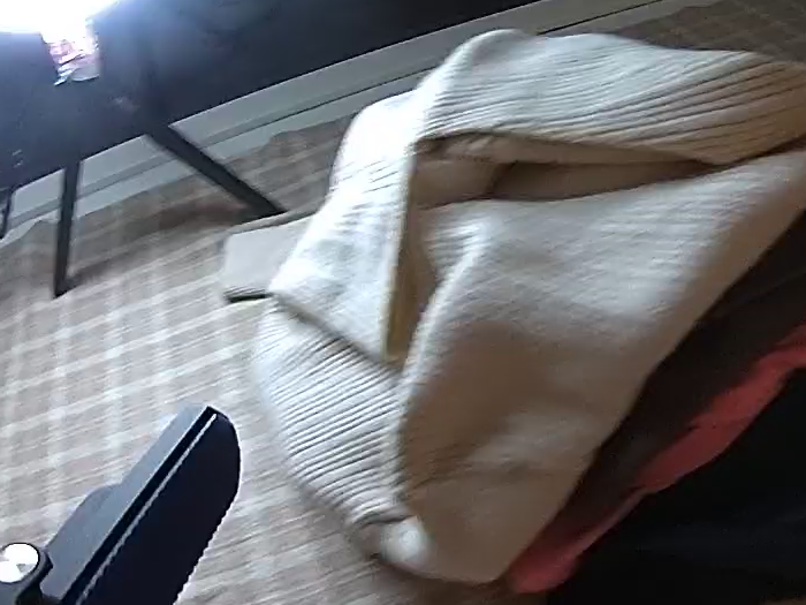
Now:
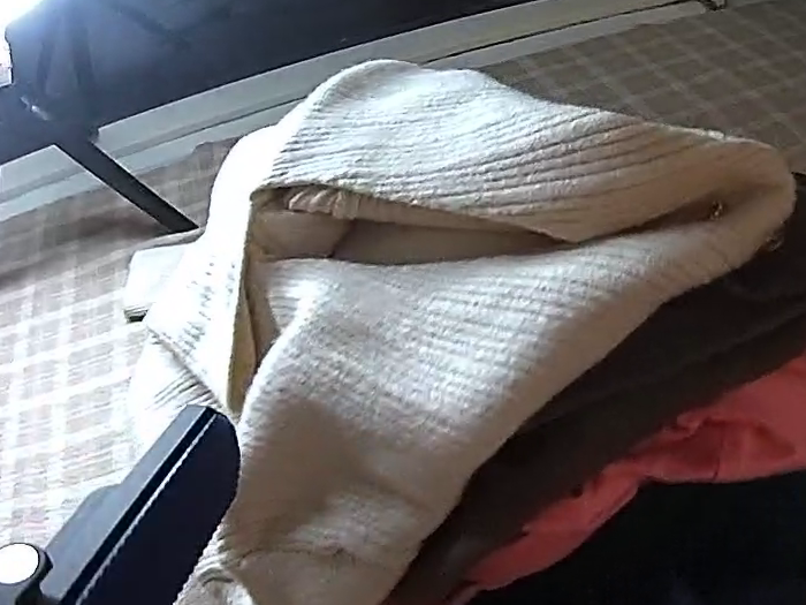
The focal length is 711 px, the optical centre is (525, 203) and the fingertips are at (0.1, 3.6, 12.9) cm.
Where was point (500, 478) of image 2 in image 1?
[670, 379]
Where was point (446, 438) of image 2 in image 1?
[629, 339]
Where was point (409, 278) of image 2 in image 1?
[574, 208]
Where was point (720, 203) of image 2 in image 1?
out of view
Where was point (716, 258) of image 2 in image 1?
out of view
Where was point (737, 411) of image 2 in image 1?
out of view
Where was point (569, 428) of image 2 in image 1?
[731, 325]
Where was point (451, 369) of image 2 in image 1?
[630, 277]
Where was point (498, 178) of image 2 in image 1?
[654, 114]
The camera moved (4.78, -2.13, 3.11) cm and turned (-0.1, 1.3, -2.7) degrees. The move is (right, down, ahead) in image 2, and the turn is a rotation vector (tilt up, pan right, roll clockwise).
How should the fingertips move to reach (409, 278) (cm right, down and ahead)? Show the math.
Same point in image 1: (574, 208)
Lens distortion: small
Without the rotation = (574, 208) rotated by (0.1, -1.3, 2.7) degrees = (558, 209)
Disparity in x = 558 − 409 = 149 px
Pixels from centre = 558 − 525 = 33 px
Depth = (focal length × move right − pixels from centre × move ahead) / disparity = (711 × 4.78 − 33 × 3.11) / 149 = (3398.58 − 102.63) / 149 = 3295.95 / 149 = 22.1 cm
Right of the camera = (x − centre x) × depth / focal length = (409 − 525) × 22.1 / 711 = -3.6 cm
Down from the camera = (y − centre y) × depth / focal length = (278 − 203) × 22.1 / 711 = 2.3 cm
From the fingertips = (right, down, depth) − fingertips = (-3.6, 2.3, 22.1) − (0.1, 3.6, 12.9) = (-3.7, -1.3, 9.2) cm
Between the fingers? no
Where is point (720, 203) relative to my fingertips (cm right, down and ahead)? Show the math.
Same point in image 1: out of view, so can't triangulate
Estimated depth ≈ 19.7 cm
Right of the camera = (x − centre x) × depth / focal length = (720 − 525) × 19.7 / 711 = 5.4 cm
Down from the camera = (y − centre y) × depth / focal length = (203 − 203) × 19.7 / 711 = 0.0 cm
From the fingertips = (right, down, depth) − fingertips = (5.4, 0.0, 19.7) − (0.1, 3.6, 12.9) = (5.3, -3.6, 6.8) cm
Between the fingers? no
